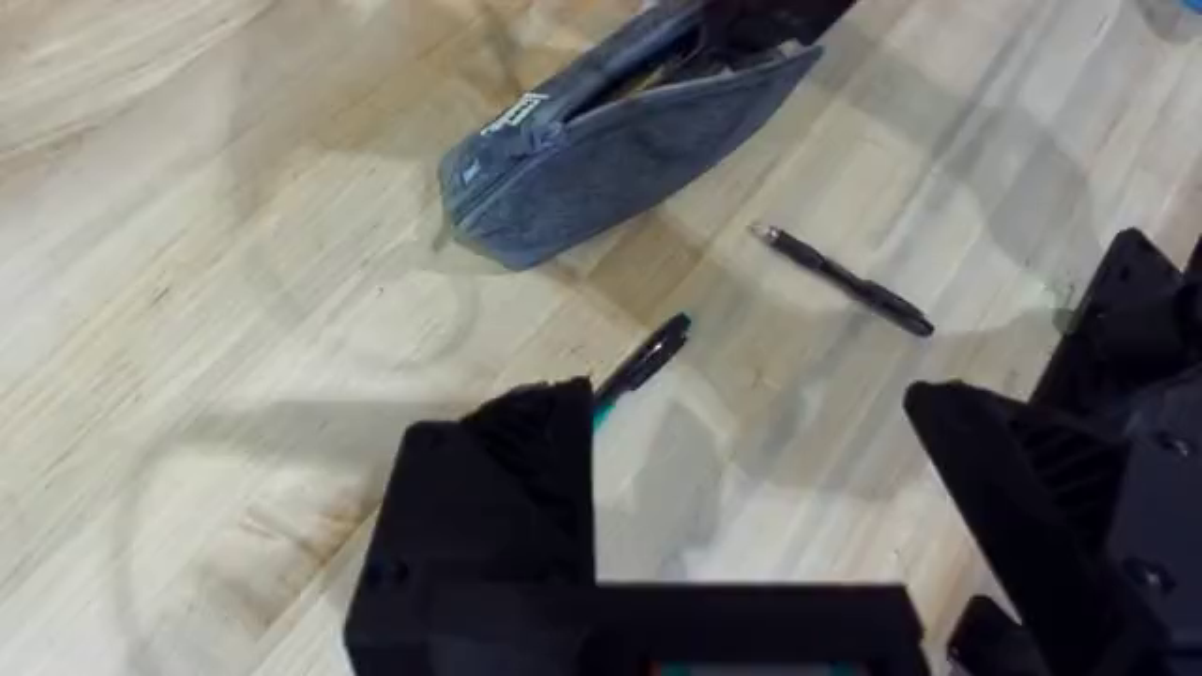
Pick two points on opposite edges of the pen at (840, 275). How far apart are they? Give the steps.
Actual size ≈ 13.7 cm
Edges: (759, 227), (933, 331)
Apparent size = sqrt((933 - 759)^2 + (331 - 227)^2) = 203 px
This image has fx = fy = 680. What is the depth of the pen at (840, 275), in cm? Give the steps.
Distance = focal length * actual size / apparent size = 680 * 13.7 / 203 = 45.9 cm
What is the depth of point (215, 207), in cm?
34.6
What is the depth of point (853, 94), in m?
0.49
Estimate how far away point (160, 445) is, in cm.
31.9
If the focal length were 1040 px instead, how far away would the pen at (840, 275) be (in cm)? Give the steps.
Distance = focal length * actual size / apparent size = 1040 * 13.7 / 203 = 70.2 cm
